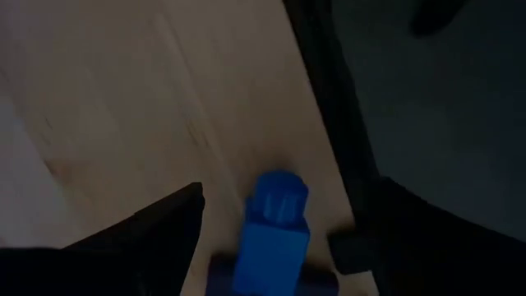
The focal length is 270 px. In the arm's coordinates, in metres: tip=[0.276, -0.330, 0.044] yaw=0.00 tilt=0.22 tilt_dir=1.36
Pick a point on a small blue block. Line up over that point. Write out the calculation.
Small blue block: at (276, 234)
Where the gripper would land: (283, 183)
Gap right in the image ≈ -0.004 m
Gap up in the image ≈ -0.023 m
Image right, in the arm's axes = (cos(yaw), sin(yaw)) = (cos(0.00), sin(0.00)) = (1.000, 0.000)
Image up, in the arm's axes = (-sin(yaw), cos(yaw)) = (0.000, 1.000)
Move = gap right × image right + gap up × image up = -0.004 × (1.000, 0.000) + (-0.023) × (0.000, 1.000) = (-0.004, -0.023) m
New position = tip + move = (0.276, -0.330) + (-0.004, -0.023) = (0.272, -0.353) m
Distance to move = √((-0.004)² + (-0.023)²) = 0.023 m
Lined up before the move (within 0.02 m)? 0.023 ≥ 0.02, so no
